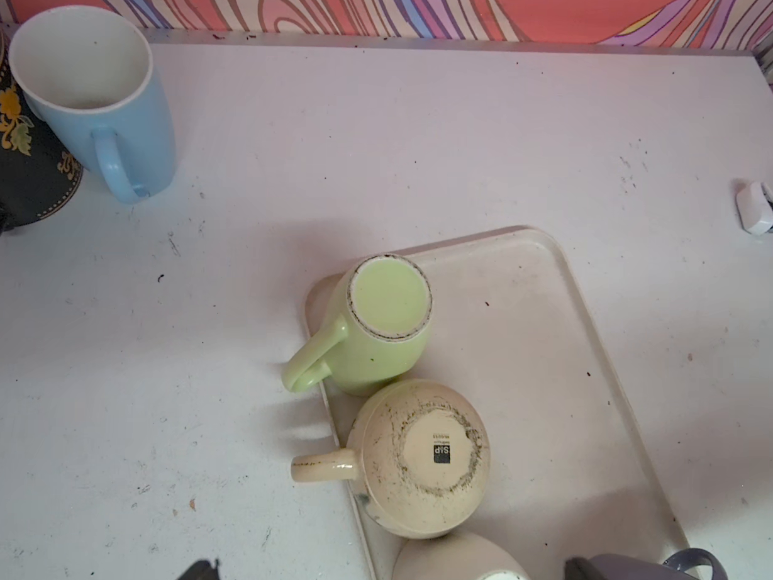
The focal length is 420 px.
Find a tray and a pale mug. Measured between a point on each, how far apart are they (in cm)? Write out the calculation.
Tray: pixel (514, 348), depth: about 39.6 cm
Pale mug: pixel (414, 458), depth: about 25.9 cm
Offset in the image plane: about 12.0 cm
Depth offset = 39.6 - 25.9 = 13.7 cm
Distance = sqrt(offset in the image plane^2 + depth offset^2) = sqrt(12.0^2 + 13.7^2) = 18.2 cm
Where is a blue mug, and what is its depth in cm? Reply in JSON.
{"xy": [82, 68], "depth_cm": 30.9}
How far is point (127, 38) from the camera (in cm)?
29.4
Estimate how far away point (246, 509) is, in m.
0.316
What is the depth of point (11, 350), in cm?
31.2
